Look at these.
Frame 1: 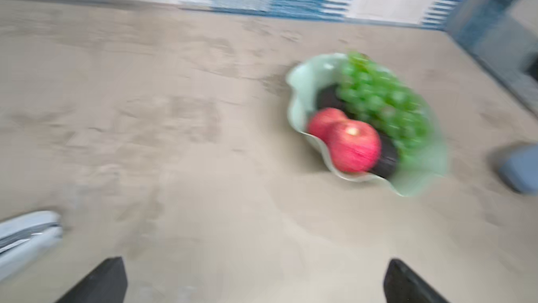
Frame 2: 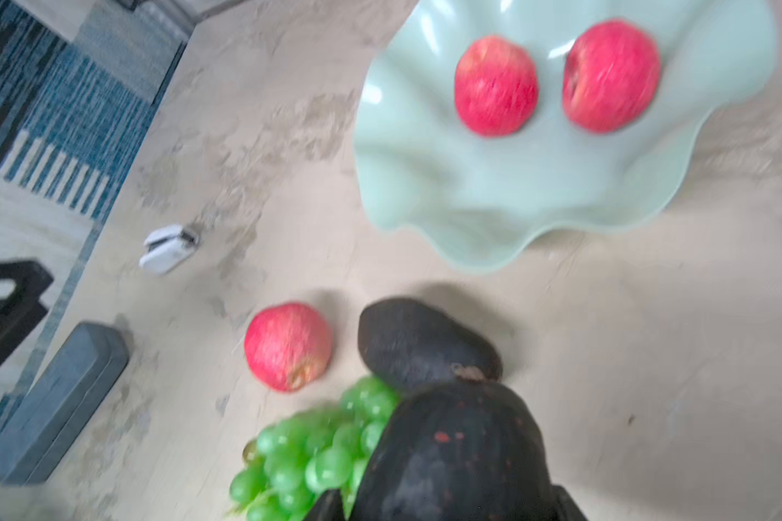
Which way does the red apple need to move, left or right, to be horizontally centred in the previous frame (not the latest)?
Left.

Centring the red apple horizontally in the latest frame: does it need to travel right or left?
Left.

